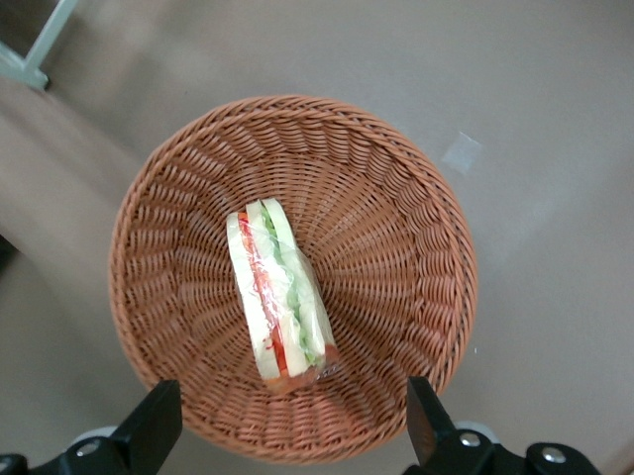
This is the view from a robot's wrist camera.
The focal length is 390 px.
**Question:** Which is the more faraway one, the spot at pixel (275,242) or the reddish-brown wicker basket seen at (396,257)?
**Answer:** The reddish-brown wicker basket seen at (396,257) sits farther back.

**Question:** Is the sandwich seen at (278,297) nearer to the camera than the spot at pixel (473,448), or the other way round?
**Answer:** The spot at pixel (473,448) is in front.

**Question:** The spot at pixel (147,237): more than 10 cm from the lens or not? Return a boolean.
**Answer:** True

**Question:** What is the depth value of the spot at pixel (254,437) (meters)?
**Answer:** About 0.321 m from the camera.

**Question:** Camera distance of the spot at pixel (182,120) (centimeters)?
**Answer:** Its depth is about 35.2 cm.

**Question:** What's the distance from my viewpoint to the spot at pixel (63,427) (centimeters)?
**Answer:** Around 39.3 cm.

